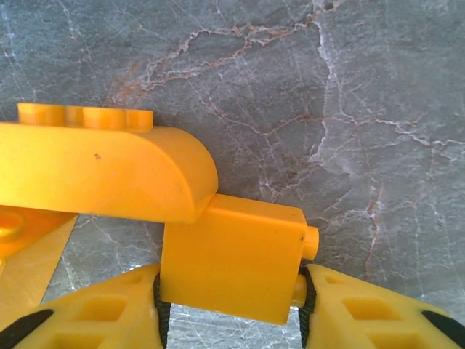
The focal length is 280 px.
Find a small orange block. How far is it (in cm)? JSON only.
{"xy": [232, 265], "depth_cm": 7.9}
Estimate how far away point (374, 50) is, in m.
0.078
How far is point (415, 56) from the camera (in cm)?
7.8
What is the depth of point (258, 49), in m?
0.082
